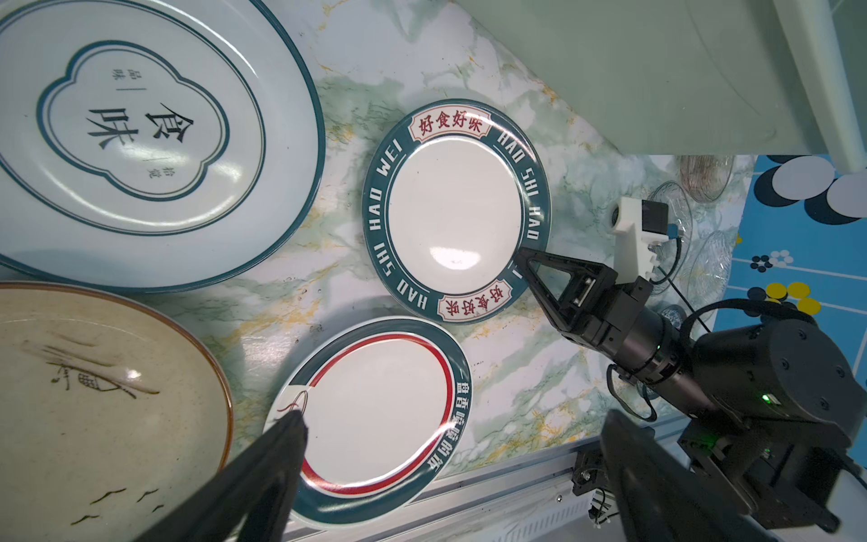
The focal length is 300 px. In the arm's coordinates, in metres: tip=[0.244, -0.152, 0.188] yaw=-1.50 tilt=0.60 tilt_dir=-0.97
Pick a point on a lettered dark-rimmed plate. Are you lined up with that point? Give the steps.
Lettered dark-rimmed plate: at (455, 204)
Spot straight below the gripper: (336, 287)
Gap right in the picture ≈ 0.110 m
Gap up in the picture ≈ 0.060 m
Picture right, in the arm's axes = (cos(yaw), sin(yaw)) = (cos(-1.50), sin(-1.50)) = (0.071, -0.997)
Picture up, in the arm's axes = (-sin(yaw), cos(yaw)) = (0.997, 0.071)
Move = gap right × picture right + gap up × picture up = 0.110 × (0.071, -0.997) + 0.060 × (0.997, 0.071) = (0.068, -0.105) m
New position = tip + move = (0.244, -0.152) + (0.068, -0.105) = (0.312, -0.257) m
Length of the move = √(0.068² + (-0.105)²) = 0.125 m
Lined up (within 0.02 m)? 0.125 ≥ 0.02, so no
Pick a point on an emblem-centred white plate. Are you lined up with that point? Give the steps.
Emblem-centred white plate: at (164, 134)
Spot straight below the gripper: (336, 287)
Gap right in the picture ≈ -0.092 m
Gap up in the picture ≈ 0.101 m
Picture right, in the arm's axes = (cos(yaw), sin(yaw)) = (cos(-1.50), sin(-1.50)) = (0.071, -0.997)
Picture up, in the arm's axes = (-sin(yaw), cos(yaw)) = (0.997, 0.071)
Move = gap right × picture right + gap up × picture up = -0.092 × (0.071, -0.997) + 0.101 × (0.997, 0.071) = (0.094, 0.099) m
New position = tip + move = (0.244, -0.152) + (0.094, 0.099) = (0.338, -0.053) m
Length of the move = √(0.094² + 0.099²) = 0.137 m
Lined up (within 0.02 m)? 0.137 ≥ 0.02, so no
